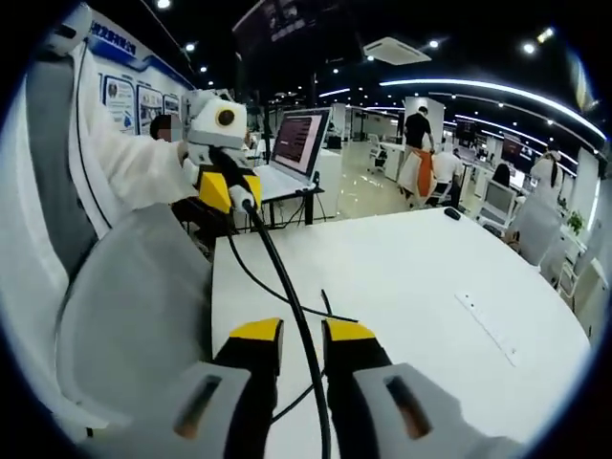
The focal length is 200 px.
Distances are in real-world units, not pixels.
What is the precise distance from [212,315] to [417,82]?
5621 millimetres

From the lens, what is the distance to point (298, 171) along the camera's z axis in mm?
638

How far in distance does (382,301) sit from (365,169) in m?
4.675

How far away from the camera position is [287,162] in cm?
70.2

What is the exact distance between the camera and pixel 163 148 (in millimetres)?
257

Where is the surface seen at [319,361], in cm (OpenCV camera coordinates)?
(2.3, 22.4, 28.7)

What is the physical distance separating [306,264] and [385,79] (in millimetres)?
5565

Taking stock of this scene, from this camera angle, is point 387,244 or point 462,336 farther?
point 387,244

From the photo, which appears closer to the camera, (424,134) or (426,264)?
(426,264)

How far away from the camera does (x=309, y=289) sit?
1.450ft

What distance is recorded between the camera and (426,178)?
2111 mm

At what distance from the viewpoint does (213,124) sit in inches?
8.46

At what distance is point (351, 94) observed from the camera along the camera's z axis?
4518 mm

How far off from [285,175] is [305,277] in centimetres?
38.9

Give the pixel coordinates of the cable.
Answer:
(303, 333)

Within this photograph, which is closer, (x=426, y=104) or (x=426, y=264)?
(x=426, y=264)

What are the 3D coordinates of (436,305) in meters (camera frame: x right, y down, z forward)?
(0.310, 0.180, 0.381)

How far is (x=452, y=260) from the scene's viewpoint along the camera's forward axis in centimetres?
52.5
